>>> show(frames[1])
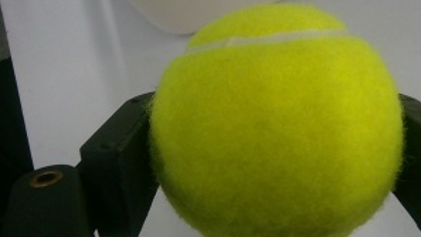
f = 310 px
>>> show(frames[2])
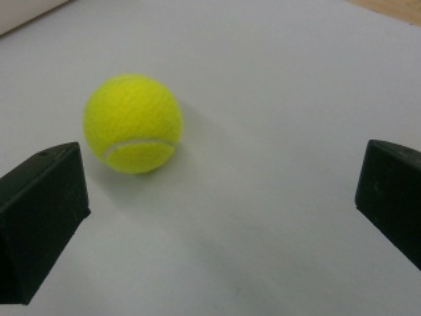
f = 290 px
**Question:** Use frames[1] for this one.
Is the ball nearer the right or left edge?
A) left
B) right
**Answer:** B

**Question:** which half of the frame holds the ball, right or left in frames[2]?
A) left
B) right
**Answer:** A

